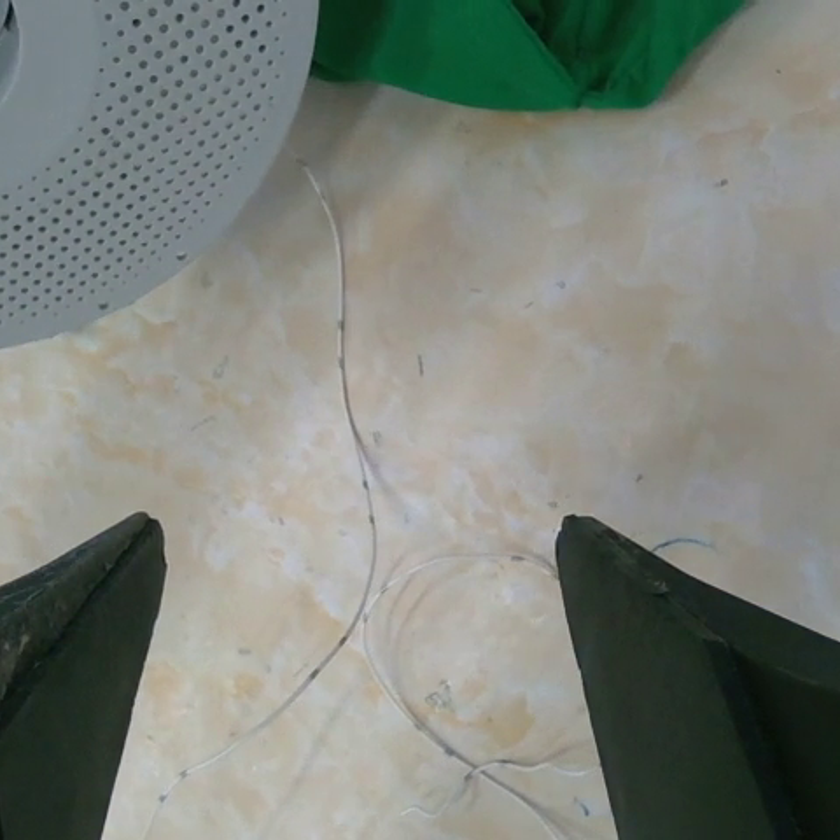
In 3D, how far are the fingertips from the green cloth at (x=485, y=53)? A rough figure will do. Answer: 0.15 m.
